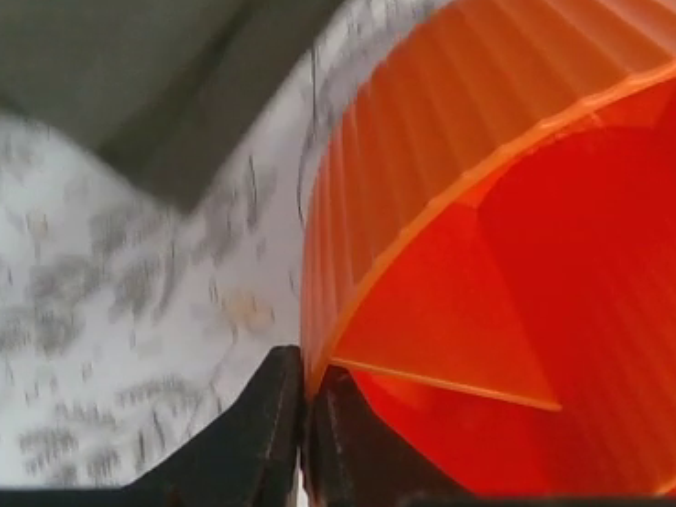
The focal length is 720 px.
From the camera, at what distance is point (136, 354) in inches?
9.27

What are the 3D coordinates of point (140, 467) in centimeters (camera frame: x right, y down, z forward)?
(-7.1, 7.7, 25.2)

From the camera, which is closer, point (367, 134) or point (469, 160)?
point (469, 160)

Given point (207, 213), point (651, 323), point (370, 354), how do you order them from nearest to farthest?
point (370, 354) → point (651, 323) → point (207, 213)

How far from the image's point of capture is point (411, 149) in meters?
0.116

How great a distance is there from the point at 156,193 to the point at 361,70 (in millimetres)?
69

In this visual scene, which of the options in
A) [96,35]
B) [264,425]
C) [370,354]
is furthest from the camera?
[96,35]

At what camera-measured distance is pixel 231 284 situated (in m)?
0.229

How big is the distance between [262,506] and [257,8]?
0.147 m

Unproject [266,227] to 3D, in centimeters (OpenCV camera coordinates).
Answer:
(-2.2, -0.8, 22.3)

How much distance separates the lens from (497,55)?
11.8 centimetres

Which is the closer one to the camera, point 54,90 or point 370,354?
point 370,354

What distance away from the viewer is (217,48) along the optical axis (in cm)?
19.2

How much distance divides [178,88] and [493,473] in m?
0.128

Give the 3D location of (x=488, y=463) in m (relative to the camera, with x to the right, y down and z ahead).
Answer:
(0.036, 0.050, 0.169)

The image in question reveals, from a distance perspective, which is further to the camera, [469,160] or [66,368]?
[66,368]

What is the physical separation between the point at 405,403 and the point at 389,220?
0.081m

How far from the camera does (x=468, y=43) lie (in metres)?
0.128

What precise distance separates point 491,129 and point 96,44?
0.386ft

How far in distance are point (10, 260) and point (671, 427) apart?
0.620 ft

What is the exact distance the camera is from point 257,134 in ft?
0.697

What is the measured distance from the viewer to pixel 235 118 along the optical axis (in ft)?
0.673

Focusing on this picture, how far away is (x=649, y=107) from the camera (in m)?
0.190
